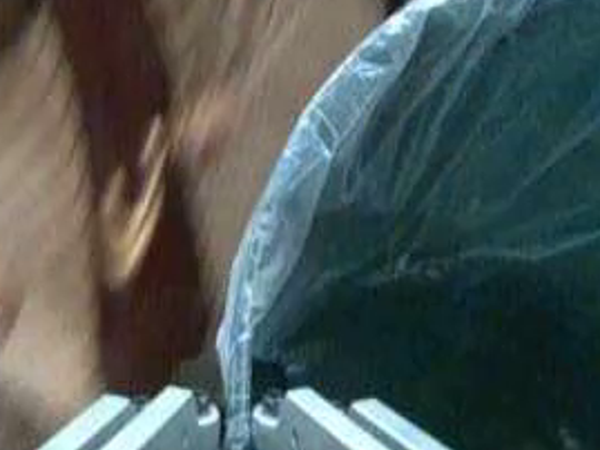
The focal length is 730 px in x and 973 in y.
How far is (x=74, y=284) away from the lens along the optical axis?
2.504 feet

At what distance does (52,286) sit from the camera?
2.528 feet

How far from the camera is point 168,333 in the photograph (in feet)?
2.530

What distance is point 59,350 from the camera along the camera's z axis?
0.810 meters

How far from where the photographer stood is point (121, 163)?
1.968 feet
